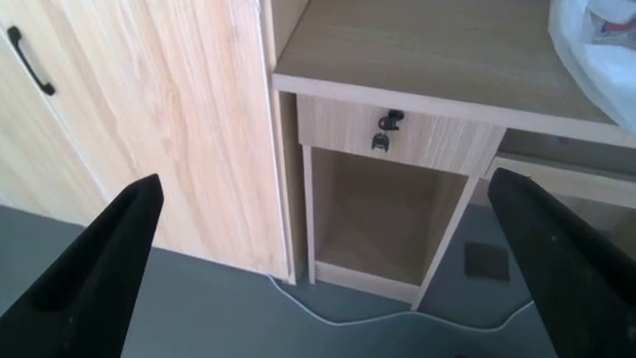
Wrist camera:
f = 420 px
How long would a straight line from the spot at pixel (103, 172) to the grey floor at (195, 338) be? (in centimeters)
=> roughly 47.8 centimeters
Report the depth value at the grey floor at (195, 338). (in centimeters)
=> roughly 102.4 centimeters
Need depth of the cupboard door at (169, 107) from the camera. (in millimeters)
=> roughly 650 millimeters
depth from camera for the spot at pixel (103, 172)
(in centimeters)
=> roughly 83.6 centimeters
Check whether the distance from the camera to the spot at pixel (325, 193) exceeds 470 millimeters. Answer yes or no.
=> yes
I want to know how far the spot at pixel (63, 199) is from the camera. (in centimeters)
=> roughly 99.4 centimeters
